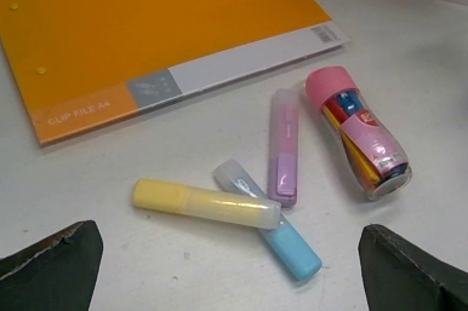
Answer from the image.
Q: Shifting the yellow highlighter at x=164, y=196 which way, left or right in the camera view, would widen the horizontal gap between it and the pale blue highlighter at x=296, y=254?
A: left
Q: From the camera's perspective, should a hand pushing the yellow highlighter at x=164, y=196 sideways toward the gripper start on its right or left side?
A: left
Q: If a waterline drawn on the image rose steadily from its bottom edge, which of the pale blue highlighter at x=296, y=254 or the purple highlighter at x=283, y=168 would it reach first?
A: the pale blue highlighter
Q: In OpenGL-style texture coordinates with v = 0 at the bottom of the image, which has the greater v, the pale blue highlighter at x=296, y=254 or the purple highlighter at x=283, y=168?
A: the purple highlighter
